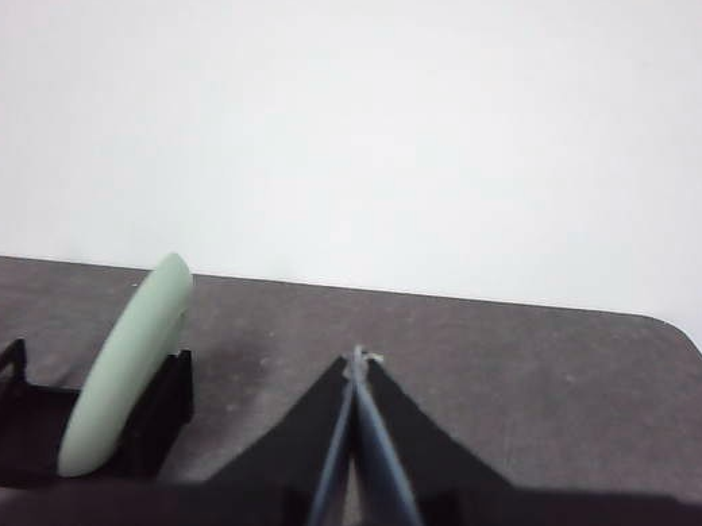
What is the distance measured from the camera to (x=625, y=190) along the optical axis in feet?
2.572

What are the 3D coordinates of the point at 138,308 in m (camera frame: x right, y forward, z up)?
(-0.152, 0.440, -0.032)

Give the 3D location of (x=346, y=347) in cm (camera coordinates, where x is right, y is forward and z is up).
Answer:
(-0.6, 73.5, -10.2)

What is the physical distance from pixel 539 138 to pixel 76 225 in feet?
2.101

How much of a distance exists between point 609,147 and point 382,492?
30.28 inches

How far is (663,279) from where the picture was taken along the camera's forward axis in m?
0.829

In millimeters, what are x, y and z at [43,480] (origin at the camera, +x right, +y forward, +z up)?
(-249, 505, -177)

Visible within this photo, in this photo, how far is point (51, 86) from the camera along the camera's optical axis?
31.03 inches

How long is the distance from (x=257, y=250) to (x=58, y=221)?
0.280 m

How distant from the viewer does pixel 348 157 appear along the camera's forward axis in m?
0.795

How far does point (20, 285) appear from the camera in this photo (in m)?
0.811

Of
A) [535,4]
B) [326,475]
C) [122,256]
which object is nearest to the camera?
[326,475]

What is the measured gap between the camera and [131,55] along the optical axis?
765 millimetres

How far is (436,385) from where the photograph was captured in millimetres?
678

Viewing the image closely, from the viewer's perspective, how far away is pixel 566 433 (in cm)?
61.8

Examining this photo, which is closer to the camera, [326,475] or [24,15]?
[326,475]

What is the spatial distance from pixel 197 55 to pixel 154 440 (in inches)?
18.68

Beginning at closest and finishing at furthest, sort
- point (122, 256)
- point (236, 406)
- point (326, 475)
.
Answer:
point (326, 475)
point (236, 406)
point (122, 256)

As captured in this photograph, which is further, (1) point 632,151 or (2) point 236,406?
(1) point 632,151

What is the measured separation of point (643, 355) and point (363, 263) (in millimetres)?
378

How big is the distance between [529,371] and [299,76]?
456 millimetres

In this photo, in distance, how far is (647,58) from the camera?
71.8 cm

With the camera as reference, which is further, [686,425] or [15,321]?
[15,321]
